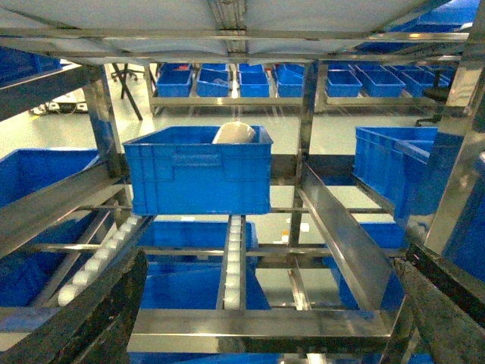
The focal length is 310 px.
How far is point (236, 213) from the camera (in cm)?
69.1
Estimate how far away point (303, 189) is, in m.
1.01
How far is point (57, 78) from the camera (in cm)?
76.2
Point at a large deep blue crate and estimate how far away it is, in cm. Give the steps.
Location: (184, 174)
Opposite edges: (130, 171), (270, 170)
Apparent span = sqrt((270 - 130)**2 + (171 - 170)**2) = 140 px
Real span ~ 29.9 cm
Distance = focal length * real span / apparent span = 310 * 29.9 / 140 = 66.2 cm
